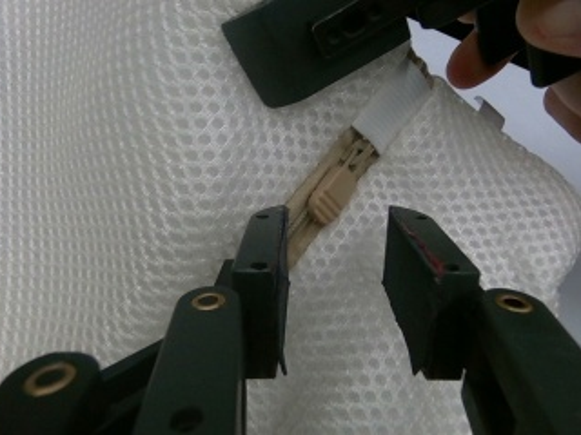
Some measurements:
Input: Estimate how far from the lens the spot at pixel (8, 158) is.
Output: Approximately 15.9 cm
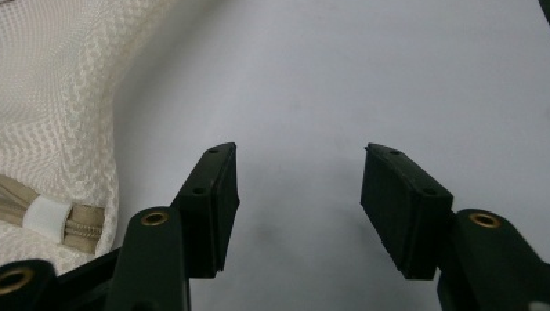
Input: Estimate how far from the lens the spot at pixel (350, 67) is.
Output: Approximately 16.4 cm
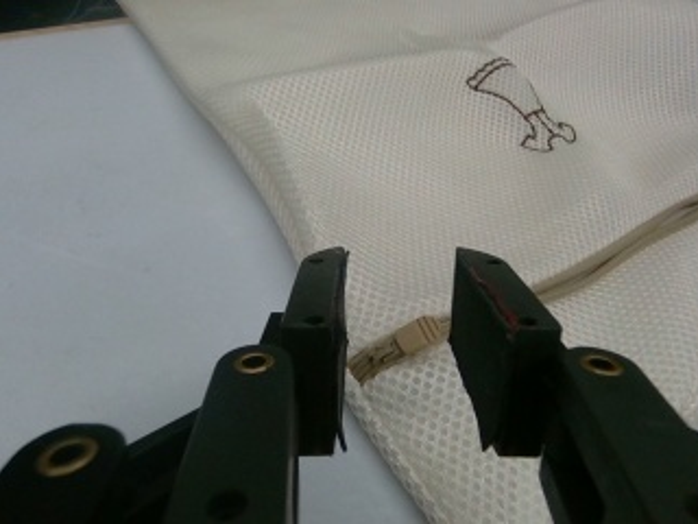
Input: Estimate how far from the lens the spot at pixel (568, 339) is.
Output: Approximately 19.4 cm
